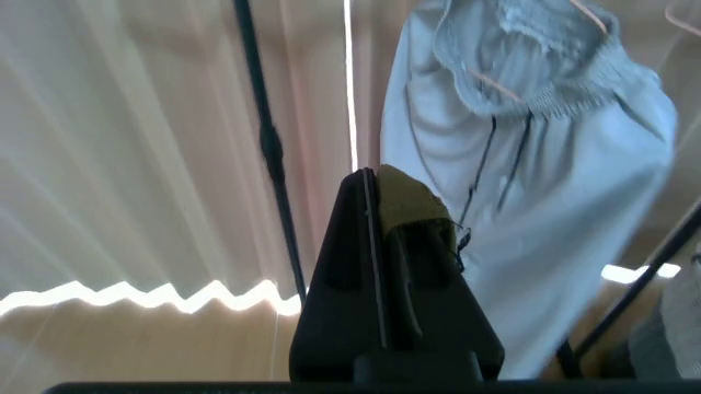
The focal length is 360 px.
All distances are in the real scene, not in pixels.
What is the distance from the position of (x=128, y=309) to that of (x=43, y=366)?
10.80 inches

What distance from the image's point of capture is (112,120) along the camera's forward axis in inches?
27.52

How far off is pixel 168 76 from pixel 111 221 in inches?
19.99

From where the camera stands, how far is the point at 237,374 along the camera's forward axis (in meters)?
1.042

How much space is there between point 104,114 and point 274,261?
0.558 metres

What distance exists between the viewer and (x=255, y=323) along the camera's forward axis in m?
1.141

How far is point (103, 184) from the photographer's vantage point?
825mm

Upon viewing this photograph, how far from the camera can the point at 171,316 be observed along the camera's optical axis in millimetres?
1189

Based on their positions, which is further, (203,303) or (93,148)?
(203,303)

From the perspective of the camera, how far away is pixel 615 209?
13.04 inches

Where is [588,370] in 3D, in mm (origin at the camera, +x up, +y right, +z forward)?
(-514, 723, 1041)

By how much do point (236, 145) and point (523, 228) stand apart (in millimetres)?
551

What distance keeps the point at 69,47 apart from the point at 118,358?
95.4cm

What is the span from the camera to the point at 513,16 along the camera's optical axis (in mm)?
394

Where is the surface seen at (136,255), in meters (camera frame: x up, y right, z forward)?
(-0.171, -0.618, 1.043)

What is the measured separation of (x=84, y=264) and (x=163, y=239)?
327 millimetres

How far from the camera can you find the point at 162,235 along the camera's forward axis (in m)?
0.975

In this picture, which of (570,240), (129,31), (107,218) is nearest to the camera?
(570,240)

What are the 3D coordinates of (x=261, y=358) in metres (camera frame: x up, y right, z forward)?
(-0.483, -0.253, 1.061)

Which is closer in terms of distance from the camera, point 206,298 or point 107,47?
point 107,47

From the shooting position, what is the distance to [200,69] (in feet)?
1.988

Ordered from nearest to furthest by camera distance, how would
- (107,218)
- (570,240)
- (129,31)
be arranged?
(570,240)
(129,31)
(107,218)
